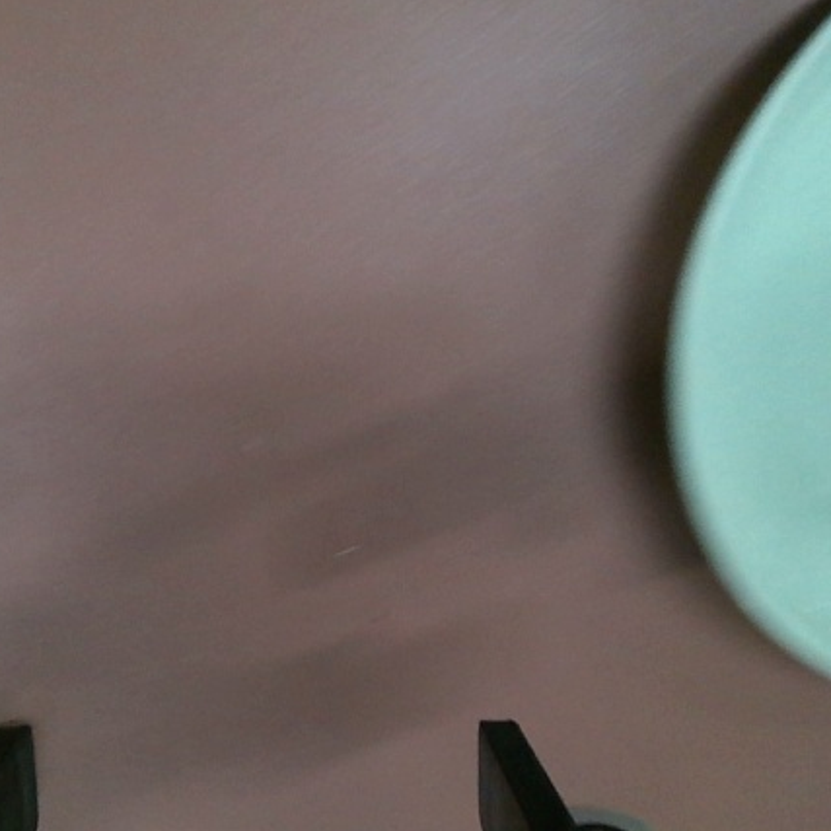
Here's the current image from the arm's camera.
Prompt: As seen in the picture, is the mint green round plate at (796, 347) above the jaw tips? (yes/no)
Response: Yes.

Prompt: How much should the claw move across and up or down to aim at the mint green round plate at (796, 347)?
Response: Right by 13.6 centimetres, up by 8.5 centimetres.

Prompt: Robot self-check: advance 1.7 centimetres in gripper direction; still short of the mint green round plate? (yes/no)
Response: Yes.

